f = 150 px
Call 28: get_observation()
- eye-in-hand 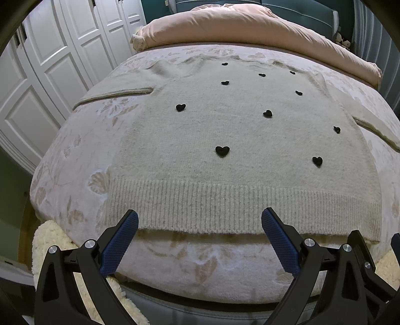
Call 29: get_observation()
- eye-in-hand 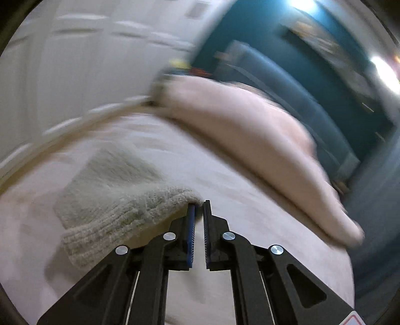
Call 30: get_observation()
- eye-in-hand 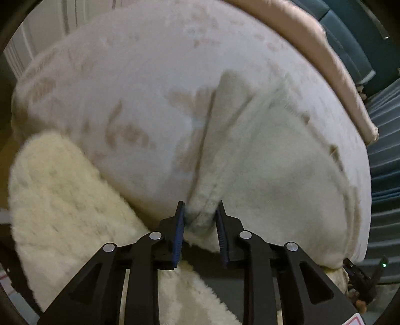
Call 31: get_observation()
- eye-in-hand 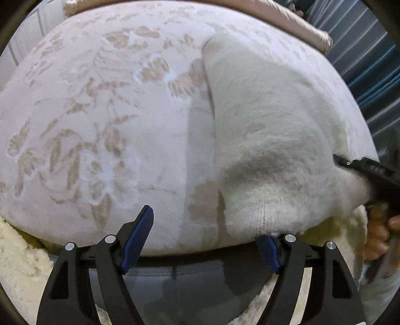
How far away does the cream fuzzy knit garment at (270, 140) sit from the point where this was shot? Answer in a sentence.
The cream fuzzy knit garment at (270, 140) appears at a camera distance of 9.0 centimetres.
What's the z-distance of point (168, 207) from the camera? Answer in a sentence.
The camera is separated from point (168, 207) by 13.6 centimetres.
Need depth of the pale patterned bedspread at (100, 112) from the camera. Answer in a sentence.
The camera sees the pale patterned bedspread at (100, 112) at a depth of 14.2 centimetres.
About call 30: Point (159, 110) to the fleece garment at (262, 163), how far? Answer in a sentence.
The real-world distance between point (159, 110) and the fleece garment at (262, 163) is approximately 13.5 centimetres.
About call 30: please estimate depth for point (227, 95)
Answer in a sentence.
From the lens, point (227, 95) is about 18.6 centimetres away.
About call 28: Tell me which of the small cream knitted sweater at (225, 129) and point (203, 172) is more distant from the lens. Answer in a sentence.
Of the small cream knitted sweater at (225, 129) and point (203, 172), the one with the larger depth is the small cream knitted sweater at (225, 129).
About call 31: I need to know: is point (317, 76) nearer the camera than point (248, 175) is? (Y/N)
N
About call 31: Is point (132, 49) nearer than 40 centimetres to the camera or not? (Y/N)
Y
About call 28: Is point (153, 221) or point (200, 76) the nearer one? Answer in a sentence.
Of point (200, 76) and point (153, 221), the one nearer the lens is point (153, 221).
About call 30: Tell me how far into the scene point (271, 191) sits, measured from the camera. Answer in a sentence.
Seen from the camera, point (271, 191) lies at a depth of 17.2 centimetres.
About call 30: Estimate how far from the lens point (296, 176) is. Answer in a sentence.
Point (296, 176) appears at a camera distance of 19.4 centimetres.
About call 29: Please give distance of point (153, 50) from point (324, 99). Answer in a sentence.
As the crow flies, point (153, 50) to point (324, 99) is 175.7 centimetres.
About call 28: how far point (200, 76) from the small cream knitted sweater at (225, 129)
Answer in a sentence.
Taking depth into account, point (200, 76) and the small cream knitted sweater at (225, 129) are 22.4 centimetres apart.
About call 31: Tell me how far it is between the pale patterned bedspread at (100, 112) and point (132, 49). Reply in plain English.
Straight-line distance, the pale patterned bedspread at (100, 112) to point (132, 49): 15.4 centimetres.
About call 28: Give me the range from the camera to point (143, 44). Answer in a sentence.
The distance between the lens and point (143, 44) is 60.4 centimetres.
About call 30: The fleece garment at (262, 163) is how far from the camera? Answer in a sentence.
The z-distance from the camera to the fleece garment at (262, 163) is 17.6 centimetres.
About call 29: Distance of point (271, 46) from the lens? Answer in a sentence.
The depth of point (271, 46) is 108.9 centimetres.
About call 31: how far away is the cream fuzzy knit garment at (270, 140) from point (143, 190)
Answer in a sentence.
Between point (143, 190) and the cream fuzzy knit garment at (270, 140), the distance is 11.3 centimetres.
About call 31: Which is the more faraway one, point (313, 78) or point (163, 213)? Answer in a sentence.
Out of point (313, 78) and point (163, 213), the one further from the camera is point (313, 78).
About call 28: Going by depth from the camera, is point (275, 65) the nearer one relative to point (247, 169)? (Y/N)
N
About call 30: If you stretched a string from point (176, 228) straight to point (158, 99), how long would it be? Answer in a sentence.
The distance separating point (176, 228) and point (158, 99) is roughly 13.9 centimetres.
